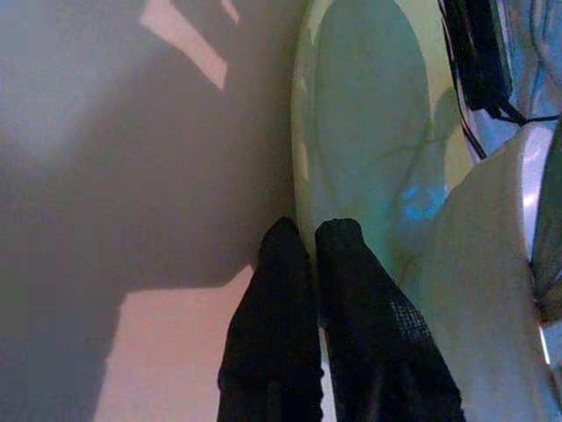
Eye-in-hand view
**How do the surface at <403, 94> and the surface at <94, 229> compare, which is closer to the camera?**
The surface at <94, 229>.

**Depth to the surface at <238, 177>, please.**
About 9.9 cm.

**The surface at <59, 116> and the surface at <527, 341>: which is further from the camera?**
The surface at <527, 341>.

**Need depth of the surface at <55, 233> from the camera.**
About 7.0 cm.

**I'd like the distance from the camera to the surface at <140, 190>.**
About 8.3 cm.

